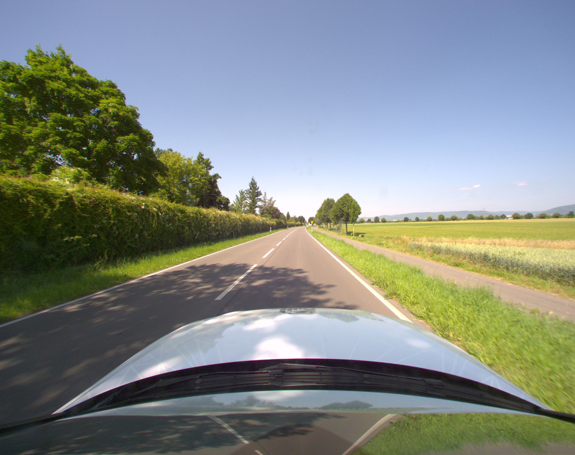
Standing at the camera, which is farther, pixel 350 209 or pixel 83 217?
pixel 350 209

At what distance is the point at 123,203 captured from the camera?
390 inches

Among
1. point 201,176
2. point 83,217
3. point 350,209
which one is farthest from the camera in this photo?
point 350,209

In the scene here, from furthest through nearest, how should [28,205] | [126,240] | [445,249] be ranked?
1. [445,249]
2. [126,240]
3. [28,205]

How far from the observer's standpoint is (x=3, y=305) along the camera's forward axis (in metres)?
4.49

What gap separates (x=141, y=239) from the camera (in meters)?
11.0

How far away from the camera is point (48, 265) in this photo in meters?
7.14

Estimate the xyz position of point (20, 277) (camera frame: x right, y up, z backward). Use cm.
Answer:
(-724, -134, -629)

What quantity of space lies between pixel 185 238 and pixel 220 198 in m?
16.5

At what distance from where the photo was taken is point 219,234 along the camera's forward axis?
2169cm

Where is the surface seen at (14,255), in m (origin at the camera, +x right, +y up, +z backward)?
(-7.44, -0.74, -6.32)

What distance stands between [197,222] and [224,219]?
19.2 ft

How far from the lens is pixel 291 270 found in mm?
7425

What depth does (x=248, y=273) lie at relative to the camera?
281 inches

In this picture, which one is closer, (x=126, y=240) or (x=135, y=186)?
(x=126, y=240)

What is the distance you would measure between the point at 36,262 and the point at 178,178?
20944 mm

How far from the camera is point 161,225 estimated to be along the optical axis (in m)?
12.5

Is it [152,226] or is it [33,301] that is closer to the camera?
[33,301]

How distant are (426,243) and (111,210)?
18181mm

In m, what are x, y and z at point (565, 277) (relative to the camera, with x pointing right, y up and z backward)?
(9.05, -1.60, -6.92)

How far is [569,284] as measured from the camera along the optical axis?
685cm

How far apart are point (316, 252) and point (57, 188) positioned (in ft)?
34.3

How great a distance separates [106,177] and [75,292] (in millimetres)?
12755
